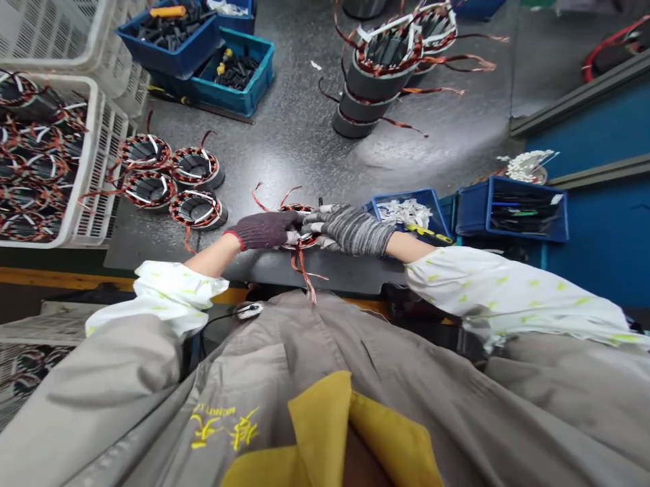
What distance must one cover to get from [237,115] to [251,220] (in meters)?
0.474

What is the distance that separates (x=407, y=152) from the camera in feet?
2.130

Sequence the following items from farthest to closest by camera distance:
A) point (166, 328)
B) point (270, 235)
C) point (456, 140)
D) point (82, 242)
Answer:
point (456, 140), point (82, 242), point (270, 235), point (166, 328)

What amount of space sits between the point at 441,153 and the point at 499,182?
0.214 m

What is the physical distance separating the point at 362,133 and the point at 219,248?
1.853ft

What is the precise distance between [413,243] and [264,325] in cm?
28.1

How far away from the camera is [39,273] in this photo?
1.002 meters

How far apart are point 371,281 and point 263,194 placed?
0.413 meters

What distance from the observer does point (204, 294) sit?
24.2 centimetres

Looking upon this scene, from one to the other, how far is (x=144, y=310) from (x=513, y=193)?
2.384 ft

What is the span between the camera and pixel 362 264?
581 mm

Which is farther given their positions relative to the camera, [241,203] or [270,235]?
[241,203]

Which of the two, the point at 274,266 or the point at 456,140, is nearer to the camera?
the point at 274,266

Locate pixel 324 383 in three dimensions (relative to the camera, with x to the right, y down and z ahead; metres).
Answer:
(-0.002, 0.148, 0.176)

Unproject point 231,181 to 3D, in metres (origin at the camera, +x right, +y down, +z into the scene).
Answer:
(-0.250, -0.221, 0.532)

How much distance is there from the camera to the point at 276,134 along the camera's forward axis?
0.559 m

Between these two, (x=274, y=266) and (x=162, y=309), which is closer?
(x=162, y=309)

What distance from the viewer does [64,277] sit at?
3.389 ft

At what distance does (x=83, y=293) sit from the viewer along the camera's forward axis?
0.984m

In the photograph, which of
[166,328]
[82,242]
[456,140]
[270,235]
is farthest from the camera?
[456,140]

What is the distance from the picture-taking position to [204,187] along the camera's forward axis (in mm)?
428

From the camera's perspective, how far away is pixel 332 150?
0.594 metres

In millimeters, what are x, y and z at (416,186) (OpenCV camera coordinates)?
(238, -206, 651)
